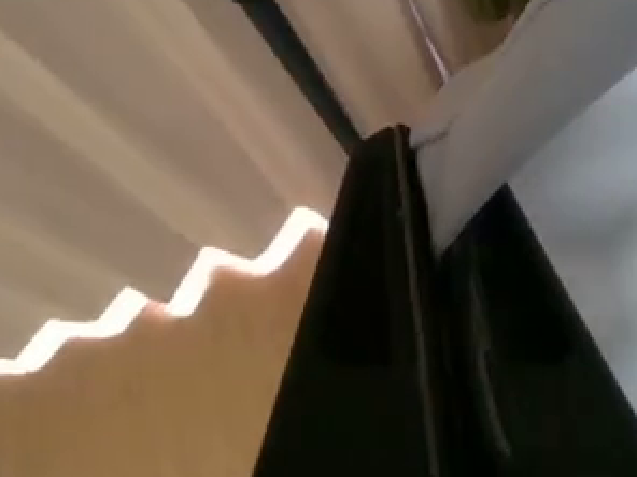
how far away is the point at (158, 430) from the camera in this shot 49.4 inches.
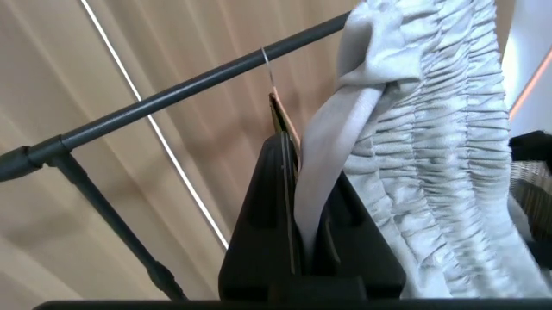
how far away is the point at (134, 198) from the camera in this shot 26.6 inches.
